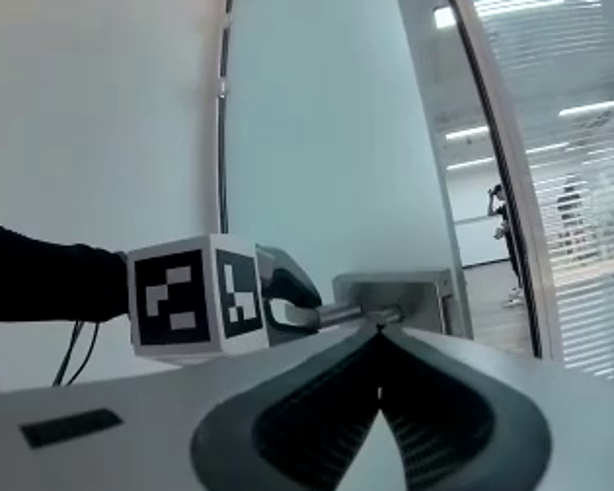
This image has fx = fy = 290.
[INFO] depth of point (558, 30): 483 mm
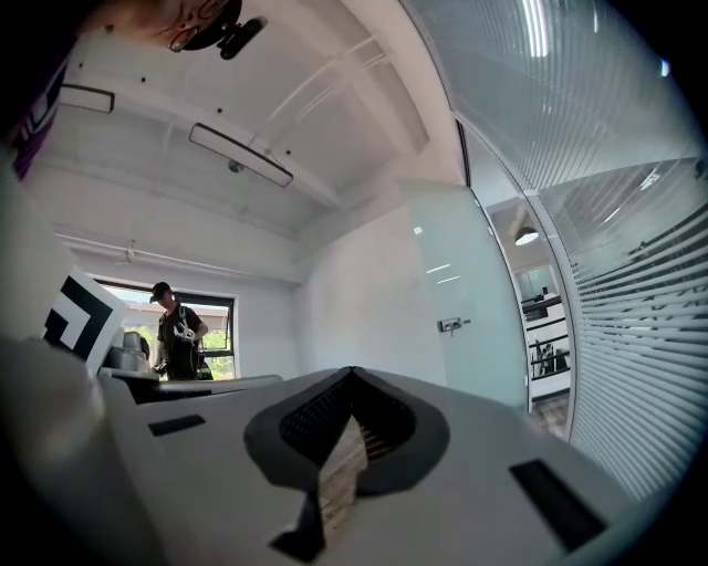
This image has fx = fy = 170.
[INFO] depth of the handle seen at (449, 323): 984 mm
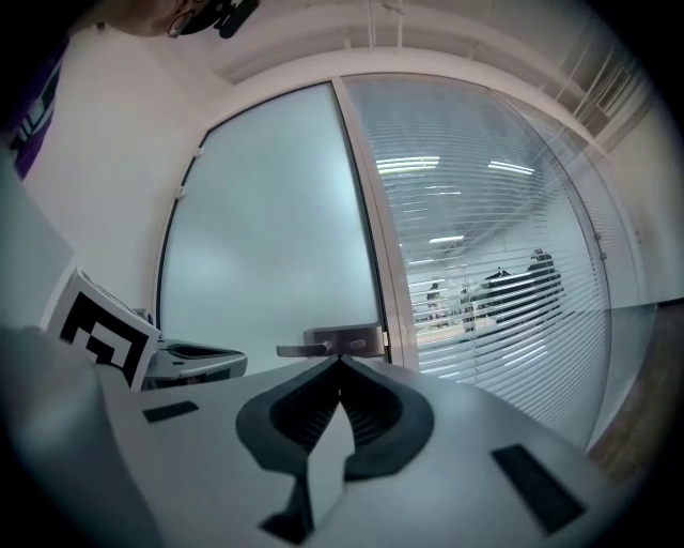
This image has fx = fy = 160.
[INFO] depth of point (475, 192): 345 mm
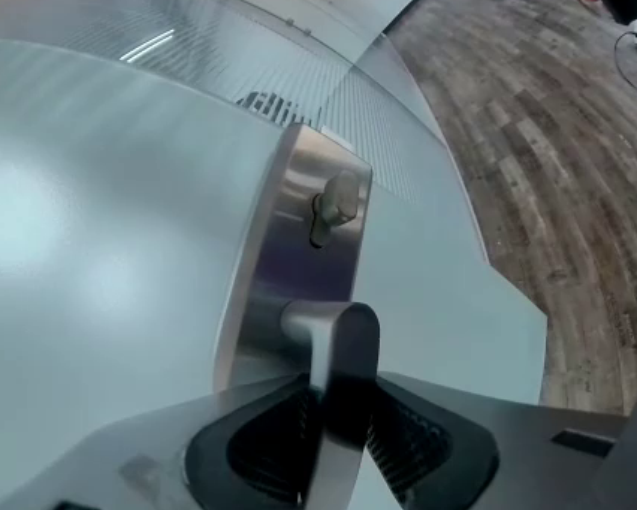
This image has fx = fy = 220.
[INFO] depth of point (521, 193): 814 mm
